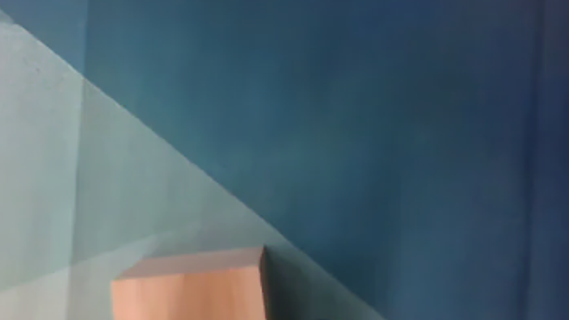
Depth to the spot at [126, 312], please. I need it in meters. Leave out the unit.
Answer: 0.273
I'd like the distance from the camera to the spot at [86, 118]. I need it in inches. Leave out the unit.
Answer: 13.0
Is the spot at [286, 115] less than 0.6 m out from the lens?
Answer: Yes.
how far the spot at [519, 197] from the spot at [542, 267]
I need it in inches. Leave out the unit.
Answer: 1.2
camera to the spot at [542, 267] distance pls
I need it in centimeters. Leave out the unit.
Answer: 32.7
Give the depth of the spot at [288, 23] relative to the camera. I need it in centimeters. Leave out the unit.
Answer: 32.9
